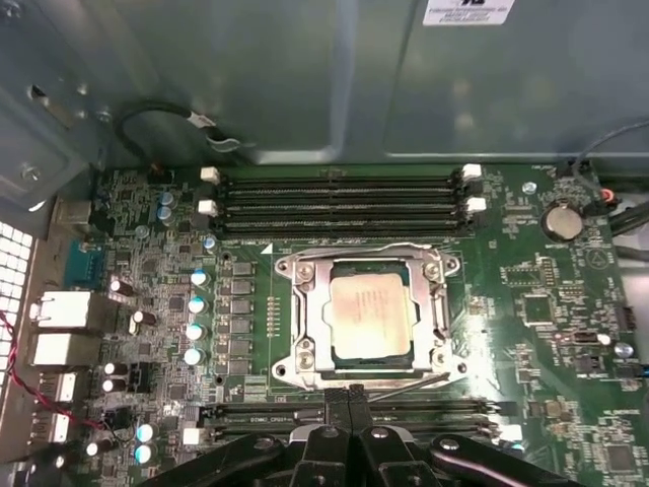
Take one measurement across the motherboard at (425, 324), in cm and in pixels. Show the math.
Real size ≈ 27.9 cm
Endpoints: (115, 325), (634, 324)
Size in the image = sqrt((634 - 115)^2 + (325 - 324)^2) = 519 px
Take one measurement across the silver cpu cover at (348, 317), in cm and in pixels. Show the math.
Real size ≈ 8.2 cm
Endpoints: (292, 320), (448, 313)
Size in the image = sqrt((448 - 292)^2 + (320 - 313)^2) = 156 px
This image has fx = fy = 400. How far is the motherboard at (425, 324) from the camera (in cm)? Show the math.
Depth = focal length * real size / size in the image = 400 * 27.9 / 519 = 21.5 cm
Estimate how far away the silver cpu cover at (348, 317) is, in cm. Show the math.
Depth = focal length * real size / size in the image = 400 * 8.2 / 156 = 21.0 cm
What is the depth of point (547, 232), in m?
0.229
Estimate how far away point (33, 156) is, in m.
0.164
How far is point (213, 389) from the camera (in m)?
0.206
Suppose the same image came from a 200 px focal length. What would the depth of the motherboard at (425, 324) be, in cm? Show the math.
Depth = focal length * real size / size in the image = 200 * 27.9 / 519 = 10.8 cm
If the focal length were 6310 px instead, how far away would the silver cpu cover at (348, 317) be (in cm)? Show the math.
Depth = focal length * real size / size in the image = 6310 * 8.2 / 156 = 331.7 cm
